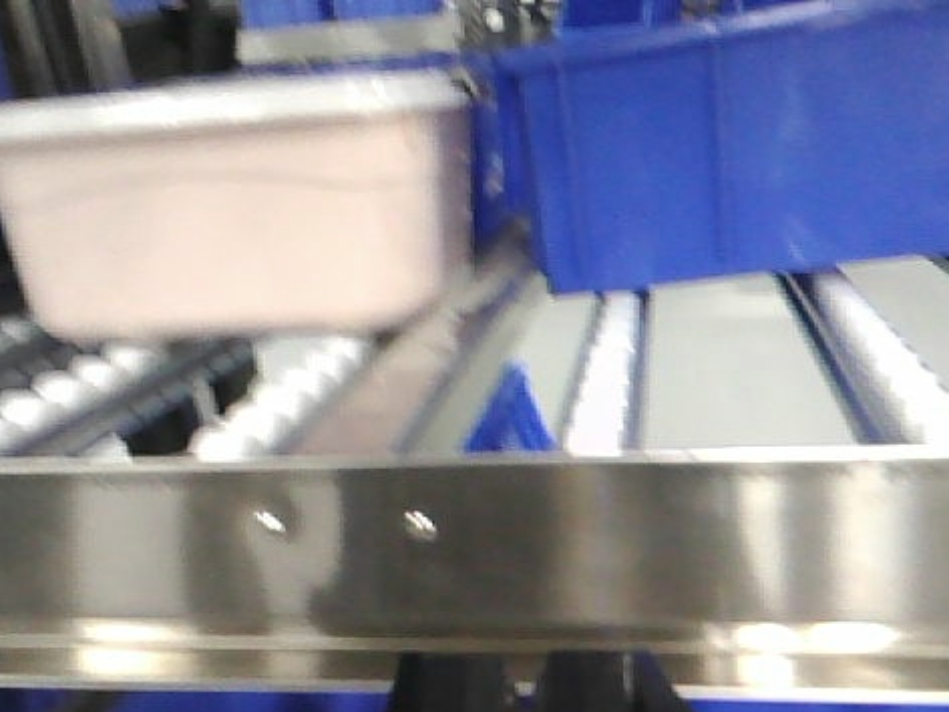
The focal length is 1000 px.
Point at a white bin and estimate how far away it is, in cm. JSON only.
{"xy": [276, 202], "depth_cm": 58.3}
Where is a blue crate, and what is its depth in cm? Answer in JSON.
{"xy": [789, 135], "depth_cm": 63.6}
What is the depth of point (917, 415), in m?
0.411
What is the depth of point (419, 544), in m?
0.359
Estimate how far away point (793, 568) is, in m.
0.344
